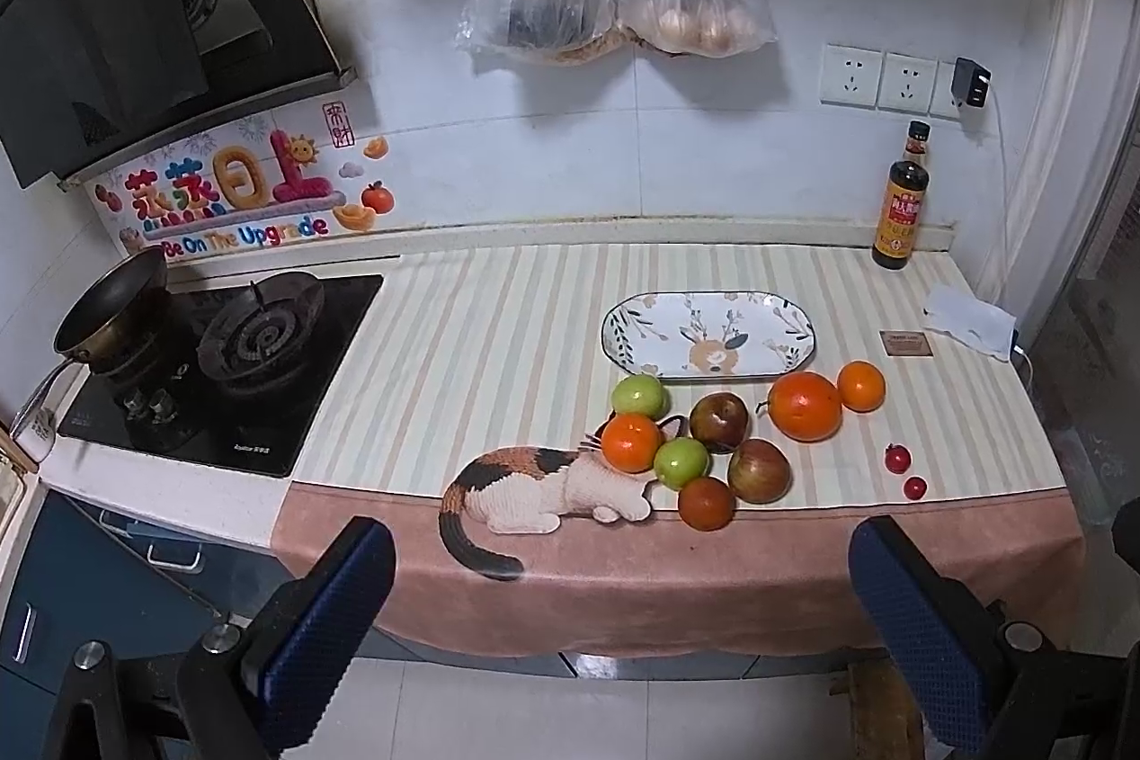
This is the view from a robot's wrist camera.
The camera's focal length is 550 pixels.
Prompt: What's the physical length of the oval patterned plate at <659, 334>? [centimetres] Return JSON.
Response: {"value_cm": 27.8}

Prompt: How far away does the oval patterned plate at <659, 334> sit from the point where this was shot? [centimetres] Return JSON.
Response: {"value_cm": 72.6}

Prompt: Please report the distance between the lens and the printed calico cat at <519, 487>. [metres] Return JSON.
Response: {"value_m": 0.578}

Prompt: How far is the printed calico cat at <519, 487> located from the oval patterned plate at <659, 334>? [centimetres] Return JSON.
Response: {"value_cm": 27.8}

